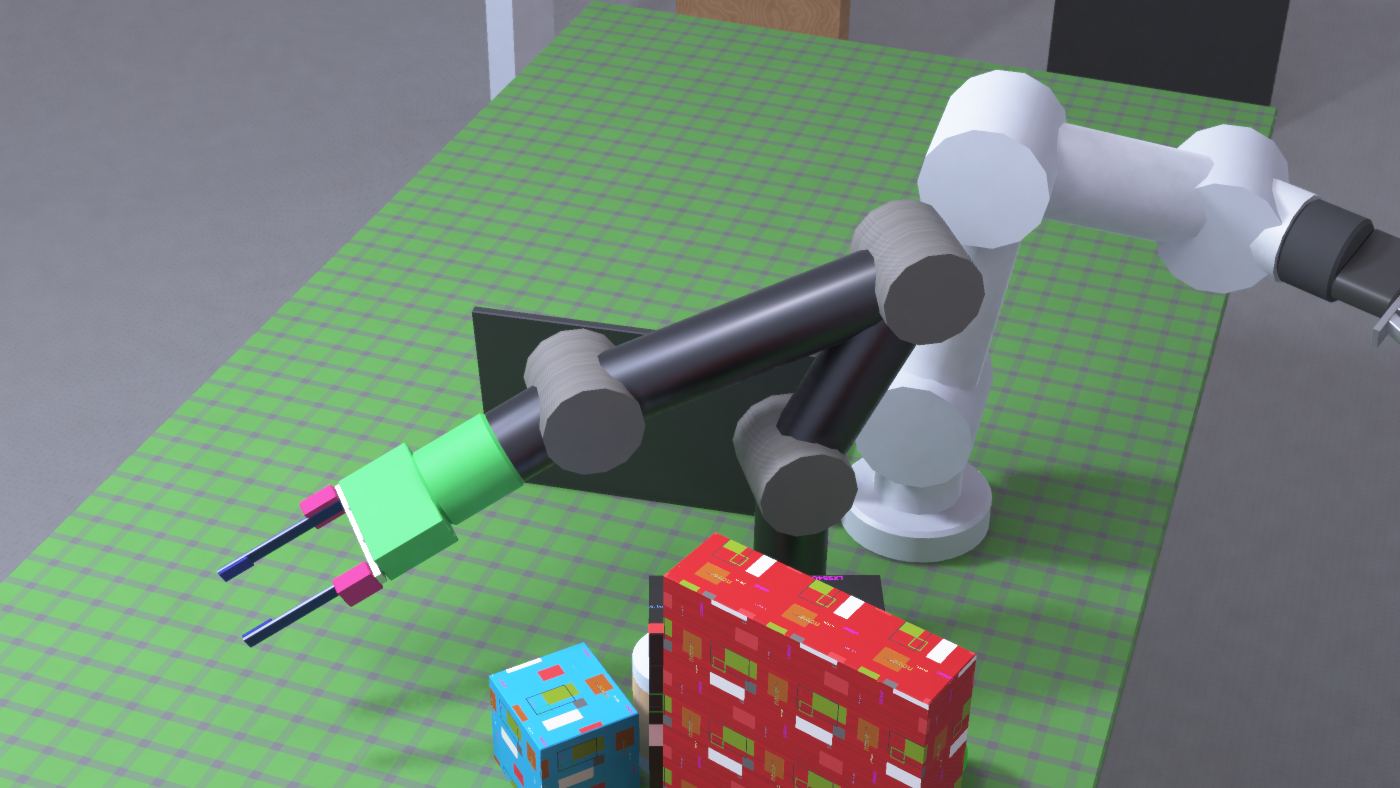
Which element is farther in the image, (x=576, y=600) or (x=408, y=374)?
(x=408, y=374)

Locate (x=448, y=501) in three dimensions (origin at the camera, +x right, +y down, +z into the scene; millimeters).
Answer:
(-189, 81, 1498)

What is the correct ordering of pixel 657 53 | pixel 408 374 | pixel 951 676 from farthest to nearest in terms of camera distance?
pixel 657 53
pixel 408 374
pixel 951 676

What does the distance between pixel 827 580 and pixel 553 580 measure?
1.303ft

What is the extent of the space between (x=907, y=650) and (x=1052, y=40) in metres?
3.353

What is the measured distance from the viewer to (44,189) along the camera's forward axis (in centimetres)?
404.3

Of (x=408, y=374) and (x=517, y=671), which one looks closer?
(x=517, y=671)

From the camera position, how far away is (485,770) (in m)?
1.539

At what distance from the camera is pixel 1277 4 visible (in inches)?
162.74

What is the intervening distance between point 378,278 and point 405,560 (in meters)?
0.700

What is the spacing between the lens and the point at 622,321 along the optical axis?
2078mm

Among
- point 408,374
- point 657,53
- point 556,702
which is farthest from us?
point 657,53

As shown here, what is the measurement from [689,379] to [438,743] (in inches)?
13.91

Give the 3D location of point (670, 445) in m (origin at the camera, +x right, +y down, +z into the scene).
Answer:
(-0.026, 0.046, 1.770)

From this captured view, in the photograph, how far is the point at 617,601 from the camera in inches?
67.19

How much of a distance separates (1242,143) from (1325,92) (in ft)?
9.842

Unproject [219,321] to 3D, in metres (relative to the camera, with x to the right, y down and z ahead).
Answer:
(-0.878, -0.132, 3.638)

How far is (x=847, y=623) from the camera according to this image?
1.207 meters

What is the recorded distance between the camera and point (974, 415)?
5.539 feet

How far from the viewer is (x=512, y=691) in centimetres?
148.5

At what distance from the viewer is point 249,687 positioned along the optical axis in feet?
5.292

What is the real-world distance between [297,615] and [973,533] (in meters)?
0.602
